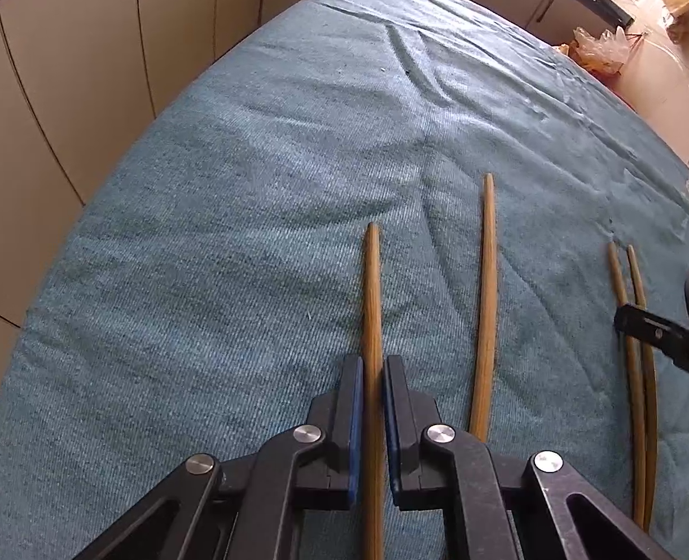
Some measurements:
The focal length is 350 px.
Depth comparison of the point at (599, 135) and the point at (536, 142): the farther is the point at (599, 135).
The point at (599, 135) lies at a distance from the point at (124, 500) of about forty-six centimetres.
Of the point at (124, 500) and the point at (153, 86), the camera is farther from the point at (153, 86).
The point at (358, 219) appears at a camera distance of fifteen centimetres.
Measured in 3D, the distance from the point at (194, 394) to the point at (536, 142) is twenty-seven centimetres.
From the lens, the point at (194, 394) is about eleven centimetres away.
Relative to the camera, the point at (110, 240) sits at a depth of twelve centimetres.
